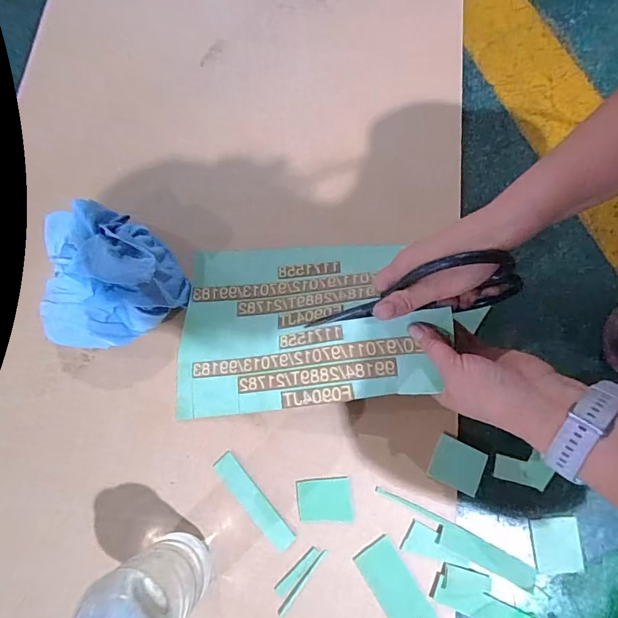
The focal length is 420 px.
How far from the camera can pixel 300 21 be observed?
53.6 centimetres

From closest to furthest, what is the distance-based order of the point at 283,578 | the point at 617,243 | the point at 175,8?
the point at 283,578 → the point at 617,243 → the point at 175,8

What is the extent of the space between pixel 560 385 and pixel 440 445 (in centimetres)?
14.6

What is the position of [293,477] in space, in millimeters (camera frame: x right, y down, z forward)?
(-15, 161, 402)

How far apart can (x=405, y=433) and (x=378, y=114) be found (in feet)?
1.20

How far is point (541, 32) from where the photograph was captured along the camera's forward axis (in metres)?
0.54

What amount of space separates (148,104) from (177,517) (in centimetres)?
46.1

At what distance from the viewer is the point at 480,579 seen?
14.91 inches

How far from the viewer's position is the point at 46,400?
0.43 metres

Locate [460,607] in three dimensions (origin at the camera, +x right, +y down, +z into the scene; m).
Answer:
(0.134, 0.263, 0.371)

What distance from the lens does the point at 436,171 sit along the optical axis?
0.48m

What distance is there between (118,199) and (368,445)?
0.38m

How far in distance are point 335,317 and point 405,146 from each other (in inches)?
9.26

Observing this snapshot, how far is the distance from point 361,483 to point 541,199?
288mm

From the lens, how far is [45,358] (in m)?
0.43

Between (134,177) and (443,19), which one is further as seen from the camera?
(443,19)

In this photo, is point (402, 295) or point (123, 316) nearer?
point (402, 295)

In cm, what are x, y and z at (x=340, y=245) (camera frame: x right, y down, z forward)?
(3.5, -7.0, 46.3)

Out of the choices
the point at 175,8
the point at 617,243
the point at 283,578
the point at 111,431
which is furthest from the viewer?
the point at 175,8

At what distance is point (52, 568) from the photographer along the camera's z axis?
39.0 cm

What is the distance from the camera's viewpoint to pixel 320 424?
0.41 m

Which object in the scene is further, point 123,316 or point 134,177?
point 134,177

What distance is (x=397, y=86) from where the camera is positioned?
1.698 feet
